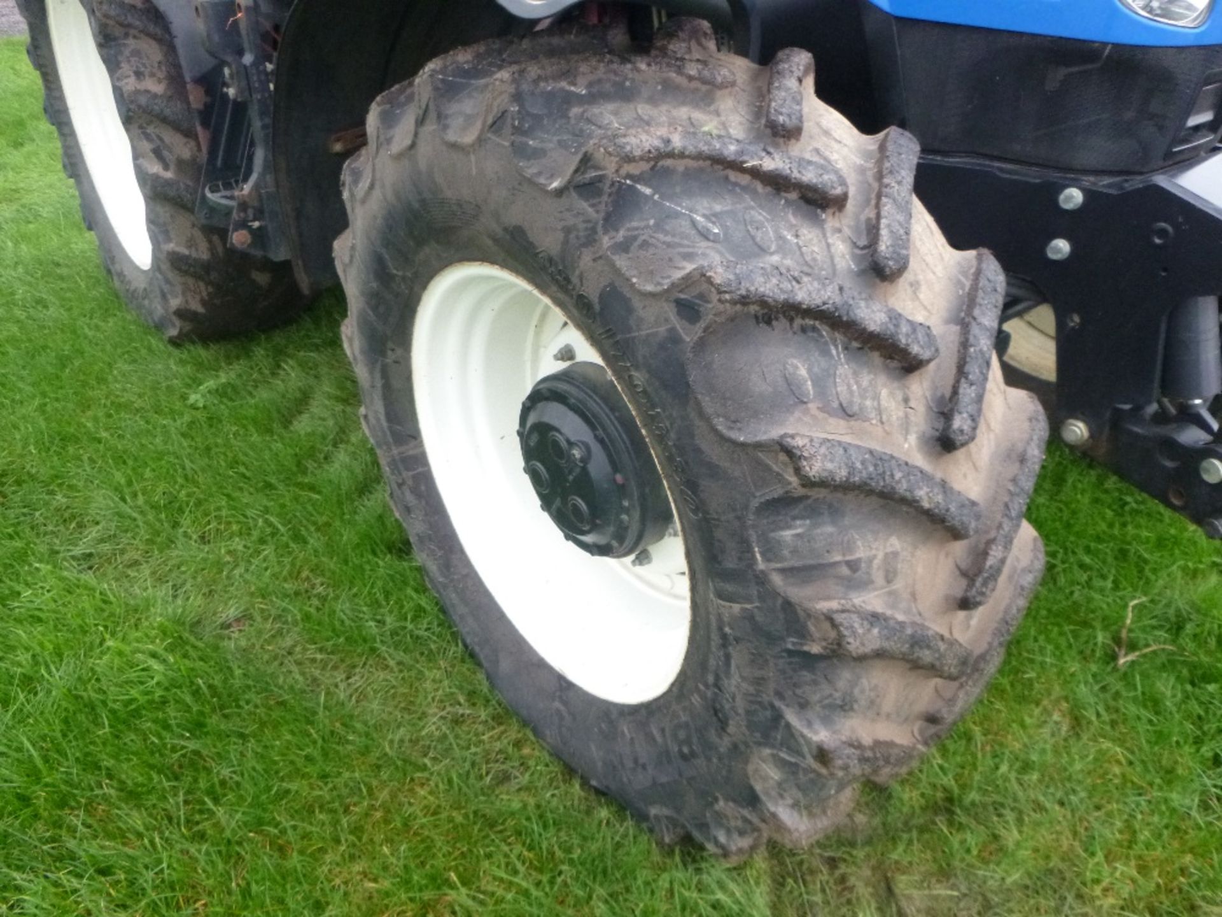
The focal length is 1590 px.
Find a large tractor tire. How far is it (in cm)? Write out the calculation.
Position in the image: (690, 418)
Edges: (495, 46), (874, 779)
Apparent span = sqrt((874 - 495)**2 + (779 - 46)**2) = 825 px
True span ~ 118.5 cm
Distance = focal length * true span / apparent span = 1590 * 118.5 / 825 = 228.4 cm
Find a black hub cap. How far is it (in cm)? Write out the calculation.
Position in the image: (592, 463)
Edges: (550, 376), (633, 551)
Apparent span = sqrt((633 - 550)**2 + (551 - 376)**2) = 194 px
True span ~ 32.4 cm
Distance = focal length * true span / apparent span = 1590 * 32.4 / 194 = 265.5 cm
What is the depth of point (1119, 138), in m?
2.367
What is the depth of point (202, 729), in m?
3.018
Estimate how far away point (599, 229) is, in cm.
221.6
